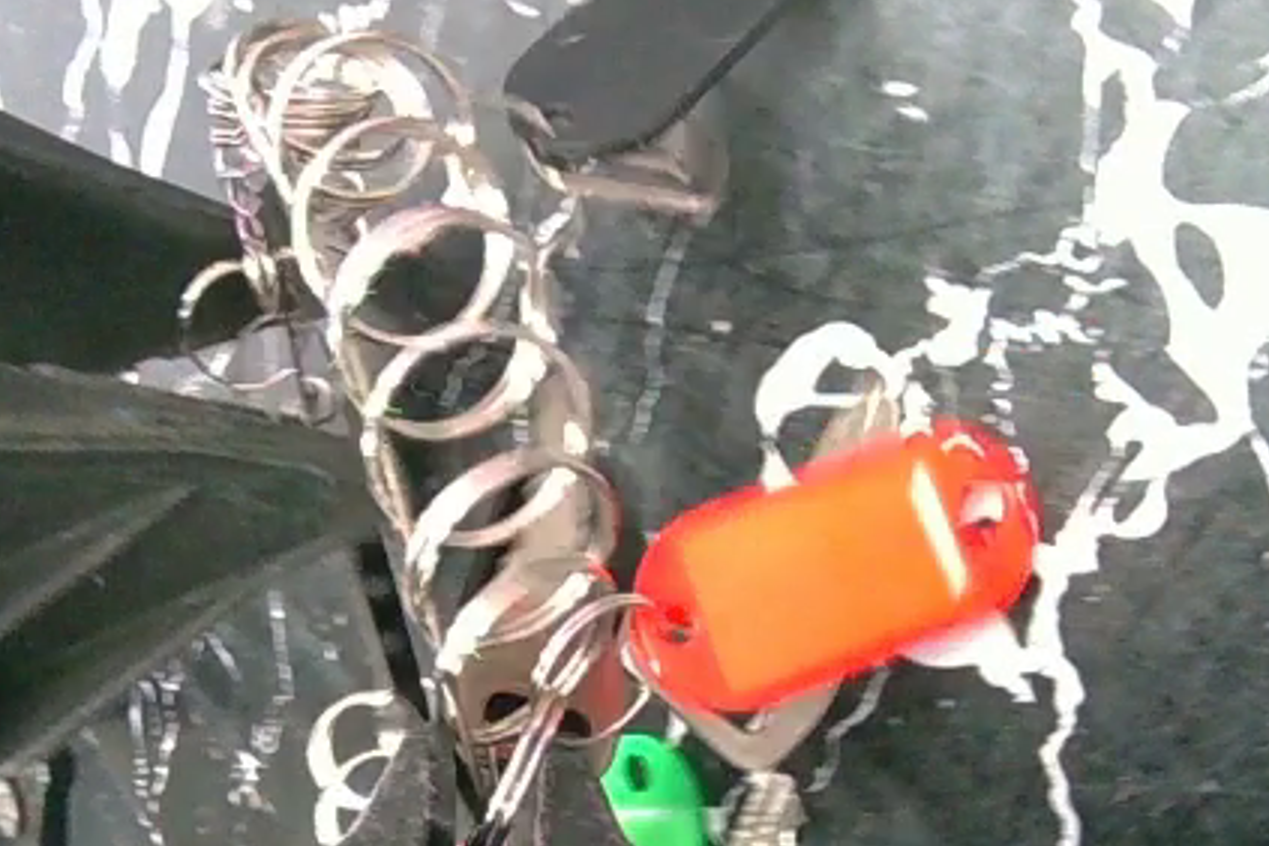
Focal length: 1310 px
(1) Please give distance of the green key near (655,796) from the red key near (823,571). [cm] Just the number.
Solution: 6.4
(2) how big is the red key near (823,571) lengthwise
[cm] Just the number.
Solution: 4.8
(3) I need the width of the red key near (823,571). [cm] Just the number.
Solution: 2.1
(4) Tell me: the red key near (823,571) or the green key near (655,796), which is nearer the camera?
Solution: red key
